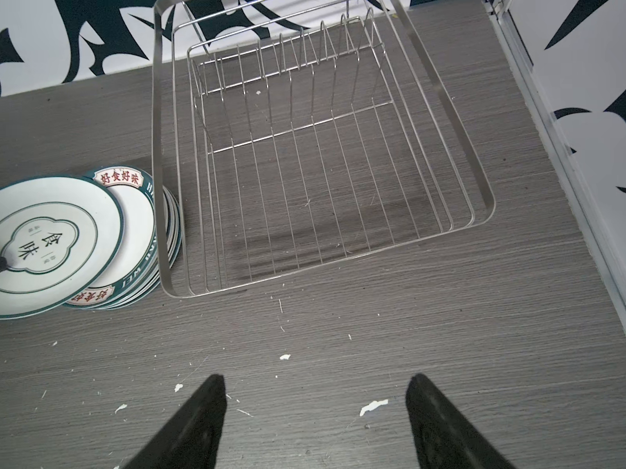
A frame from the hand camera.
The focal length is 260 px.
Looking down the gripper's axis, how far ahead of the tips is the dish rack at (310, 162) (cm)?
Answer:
33.4 cm
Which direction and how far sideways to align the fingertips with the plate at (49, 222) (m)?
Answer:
left 0.354 m
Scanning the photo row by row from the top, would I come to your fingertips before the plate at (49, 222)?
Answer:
no
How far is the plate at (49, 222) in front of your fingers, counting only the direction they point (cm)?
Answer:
26.4 cm
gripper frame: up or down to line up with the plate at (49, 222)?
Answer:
down
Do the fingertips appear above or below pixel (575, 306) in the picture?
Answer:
below
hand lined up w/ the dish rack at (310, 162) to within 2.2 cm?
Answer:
yes
